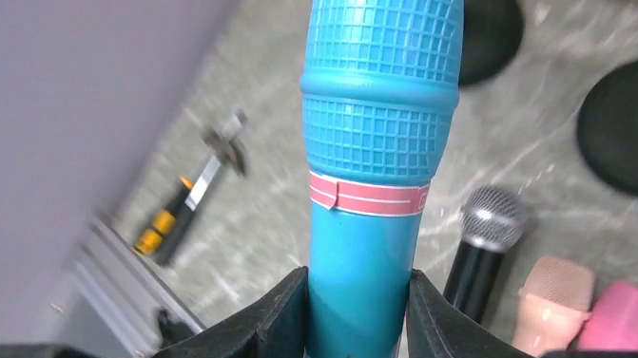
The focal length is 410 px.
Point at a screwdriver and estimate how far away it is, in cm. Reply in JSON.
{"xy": [160, 237], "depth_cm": 47.1}
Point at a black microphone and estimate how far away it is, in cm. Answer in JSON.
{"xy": [493, 209], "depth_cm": 32.0}
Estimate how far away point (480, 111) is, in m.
0.363
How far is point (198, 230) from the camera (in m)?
0.470
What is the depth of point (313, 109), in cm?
11.1
